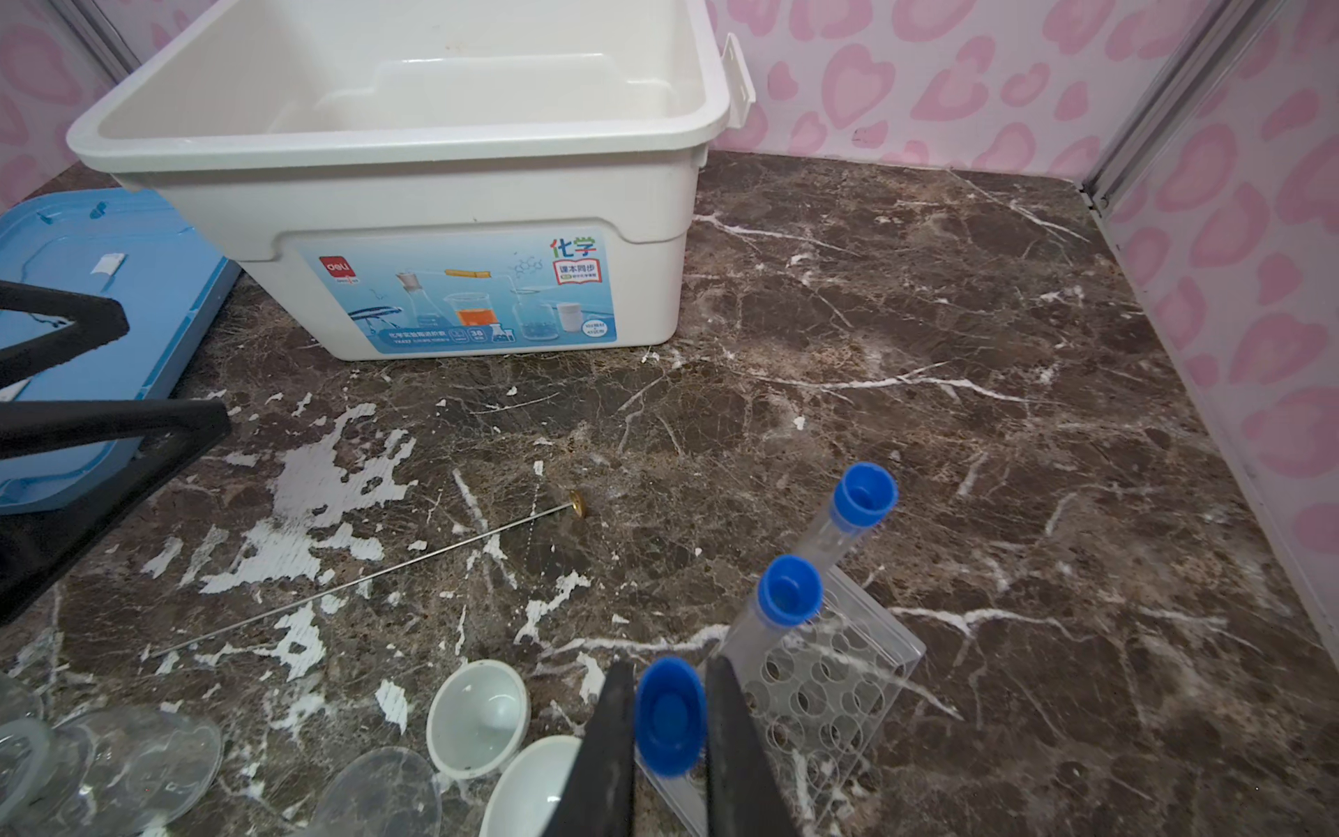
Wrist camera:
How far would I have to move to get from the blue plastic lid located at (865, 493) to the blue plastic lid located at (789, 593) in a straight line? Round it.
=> Just about 4cm.
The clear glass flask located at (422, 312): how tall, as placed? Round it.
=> It's 8cm tall.
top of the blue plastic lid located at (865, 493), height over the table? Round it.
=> It reaches 17cm.
